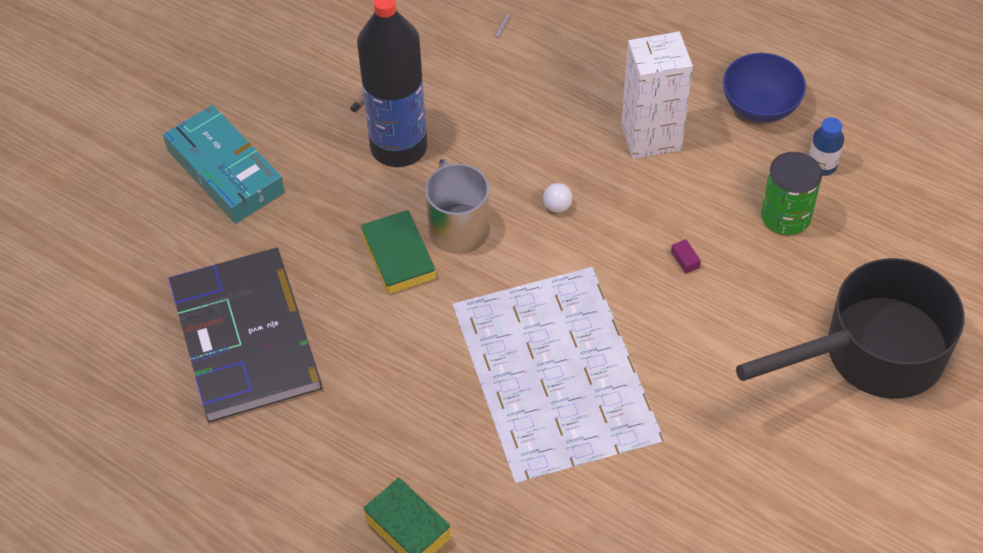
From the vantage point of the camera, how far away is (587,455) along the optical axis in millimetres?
2172

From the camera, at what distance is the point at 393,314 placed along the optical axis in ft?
7.56

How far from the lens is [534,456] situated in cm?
217.2

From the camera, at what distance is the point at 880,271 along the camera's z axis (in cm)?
224.8

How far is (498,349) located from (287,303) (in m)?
0.30

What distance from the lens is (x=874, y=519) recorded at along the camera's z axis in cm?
211.3

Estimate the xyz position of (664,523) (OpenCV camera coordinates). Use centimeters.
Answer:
(22.5, 32.1, 211.5)

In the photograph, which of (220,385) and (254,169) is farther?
(254,169)

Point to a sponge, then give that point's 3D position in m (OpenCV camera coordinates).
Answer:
(398, 251), at (-0.134, -0.036, 2.333)

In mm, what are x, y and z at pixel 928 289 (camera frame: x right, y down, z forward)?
(604, 19, 2247)

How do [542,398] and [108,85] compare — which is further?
[108,85]

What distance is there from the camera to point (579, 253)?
7.735 ft

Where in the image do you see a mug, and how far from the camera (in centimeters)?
[458,197], 239.3 centimeters

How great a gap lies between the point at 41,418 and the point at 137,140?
0.49m

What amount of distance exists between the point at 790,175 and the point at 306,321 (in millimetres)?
714

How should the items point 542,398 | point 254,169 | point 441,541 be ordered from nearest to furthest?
point 441,541, point 542,398, point 254,169

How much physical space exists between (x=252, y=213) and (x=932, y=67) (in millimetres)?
1079

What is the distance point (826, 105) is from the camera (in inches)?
98.67

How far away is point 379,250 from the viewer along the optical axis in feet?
7.66
